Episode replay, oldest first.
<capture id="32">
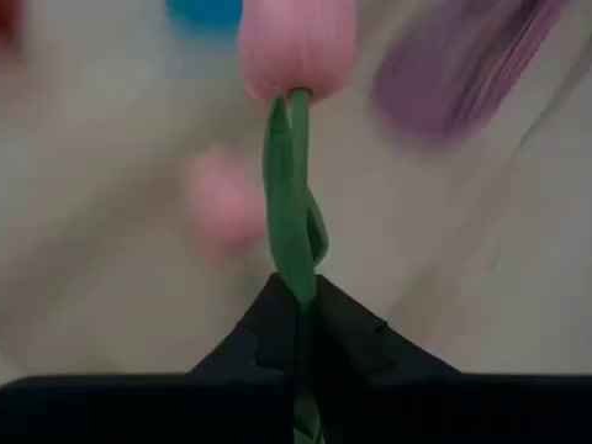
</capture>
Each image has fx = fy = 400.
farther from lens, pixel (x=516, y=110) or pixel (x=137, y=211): Pixel (x=516, y=110)
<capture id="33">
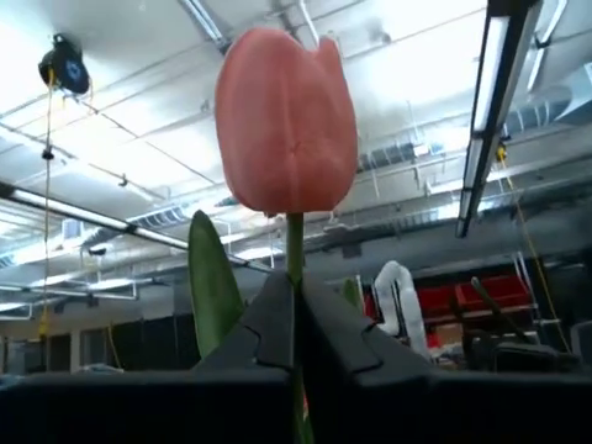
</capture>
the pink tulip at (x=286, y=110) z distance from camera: 94 mm
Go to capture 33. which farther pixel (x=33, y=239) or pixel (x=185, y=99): Pixel (x=33, y=239)
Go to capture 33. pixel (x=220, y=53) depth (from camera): 2789 mm
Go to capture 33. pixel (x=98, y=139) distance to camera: 3358 mm
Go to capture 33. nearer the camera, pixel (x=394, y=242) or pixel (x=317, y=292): Pixel (x=317, y=292)
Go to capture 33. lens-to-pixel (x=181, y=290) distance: 4699 mm
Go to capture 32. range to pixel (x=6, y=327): 157 mm
